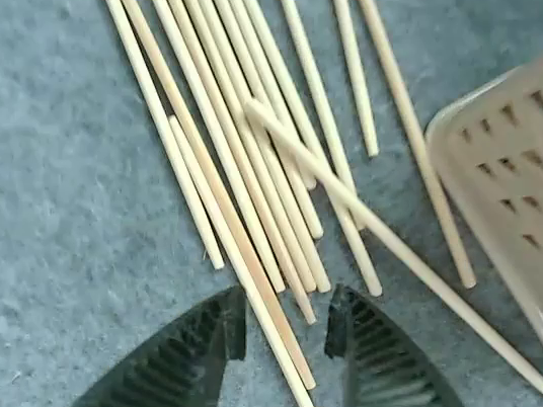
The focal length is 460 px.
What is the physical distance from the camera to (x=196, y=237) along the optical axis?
7.76 inches

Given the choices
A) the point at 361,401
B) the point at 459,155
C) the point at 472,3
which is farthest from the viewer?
the point at 472,3

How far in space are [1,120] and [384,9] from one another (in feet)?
0.58

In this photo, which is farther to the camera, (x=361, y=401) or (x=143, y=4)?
(x=143, y=4)

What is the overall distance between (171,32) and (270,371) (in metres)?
0.15

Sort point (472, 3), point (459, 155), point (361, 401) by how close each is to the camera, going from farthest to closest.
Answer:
1. point (472, 3)
2. point (459, 155)
3. point (361, 401)

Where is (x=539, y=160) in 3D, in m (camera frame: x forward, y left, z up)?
(0.142, -0.083, 0.013)

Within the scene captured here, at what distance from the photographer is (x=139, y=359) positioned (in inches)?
3.76

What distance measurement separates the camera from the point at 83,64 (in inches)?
7.94

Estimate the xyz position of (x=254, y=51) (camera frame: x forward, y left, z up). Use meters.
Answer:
(0.201, 0.007, 0.067)

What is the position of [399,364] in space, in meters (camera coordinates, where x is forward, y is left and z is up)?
(0.094, -0.027, -0.034)

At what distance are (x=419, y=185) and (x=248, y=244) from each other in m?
0.08

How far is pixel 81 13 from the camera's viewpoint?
0.20 meters

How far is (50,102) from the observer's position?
199 mm

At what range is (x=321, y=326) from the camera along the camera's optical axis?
0.641 feet

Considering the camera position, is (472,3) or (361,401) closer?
(361,401)

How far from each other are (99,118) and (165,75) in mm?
34

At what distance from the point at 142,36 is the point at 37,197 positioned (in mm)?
82

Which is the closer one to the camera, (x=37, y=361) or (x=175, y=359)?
(x=175, y=359)

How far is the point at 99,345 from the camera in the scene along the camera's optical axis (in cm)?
19.1

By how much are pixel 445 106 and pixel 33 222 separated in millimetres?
187

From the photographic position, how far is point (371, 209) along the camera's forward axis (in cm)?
20.1

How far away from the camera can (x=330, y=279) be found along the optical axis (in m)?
0.20
